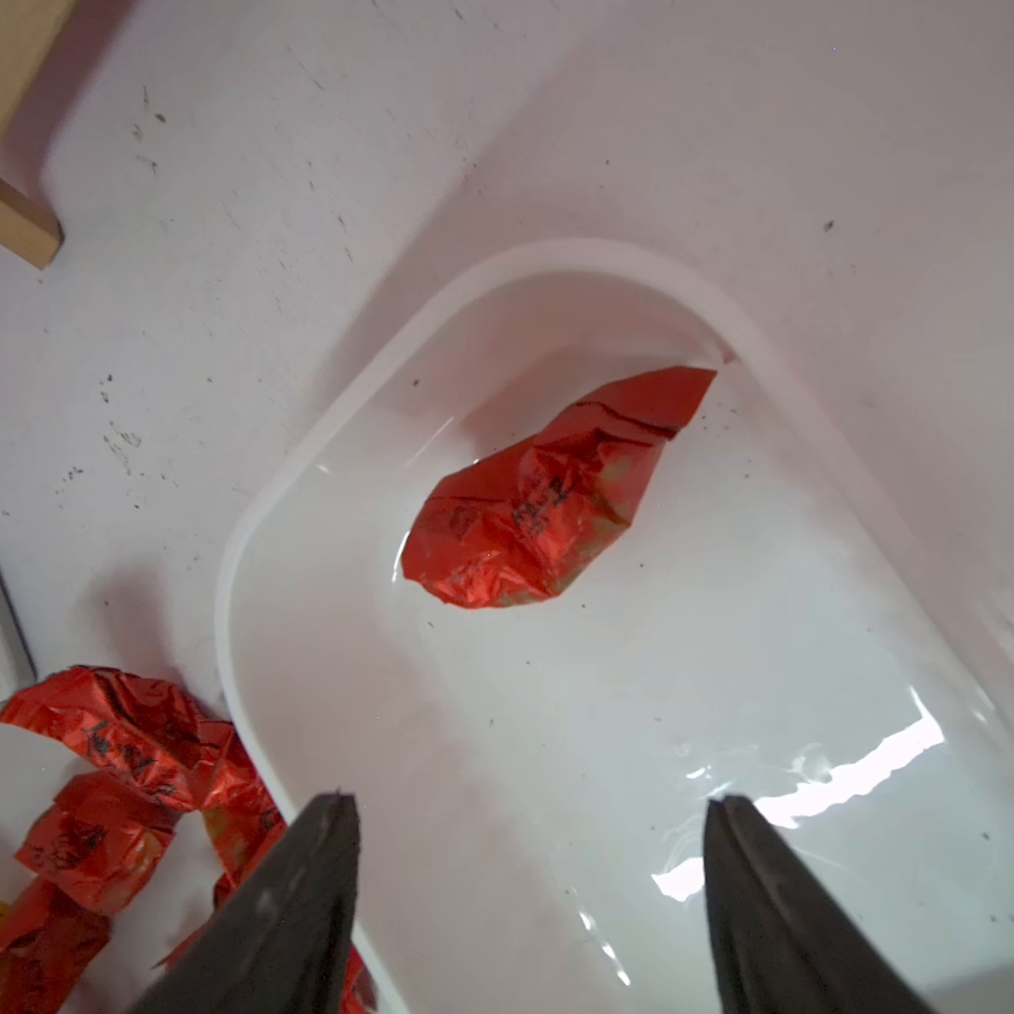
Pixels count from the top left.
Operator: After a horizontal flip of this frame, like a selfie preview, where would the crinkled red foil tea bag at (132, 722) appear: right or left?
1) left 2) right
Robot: 2
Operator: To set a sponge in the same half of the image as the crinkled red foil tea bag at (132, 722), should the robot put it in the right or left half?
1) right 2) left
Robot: 2
